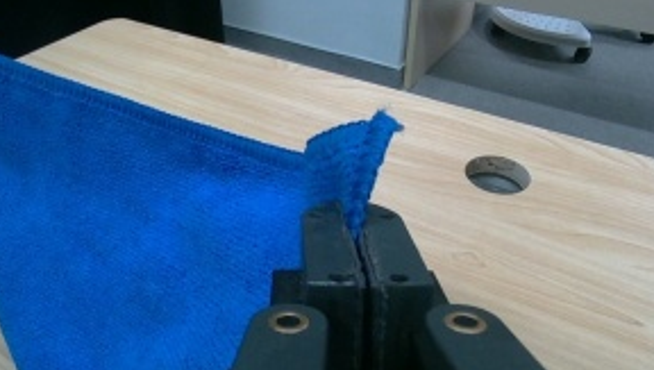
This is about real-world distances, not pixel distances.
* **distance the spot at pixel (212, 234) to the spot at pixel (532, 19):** 193.2 cm
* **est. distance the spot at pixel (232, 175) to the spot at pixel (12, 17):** 143.0 cm
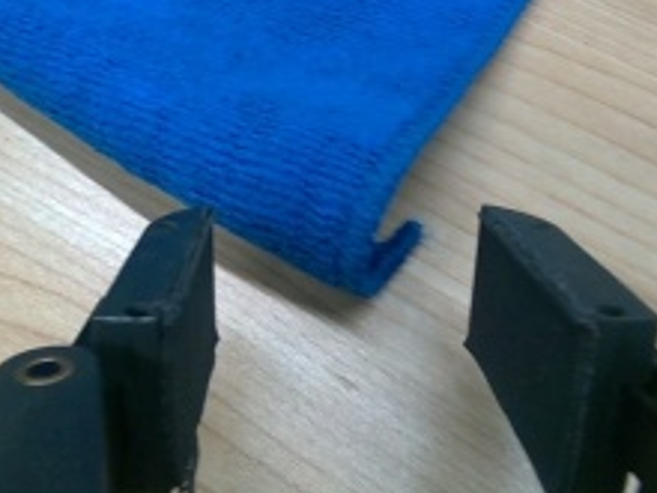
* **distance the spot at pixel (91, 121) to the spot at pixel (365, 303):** 7.1 cm
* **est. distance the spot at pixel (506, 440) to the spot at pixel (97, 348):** 7.5 cm
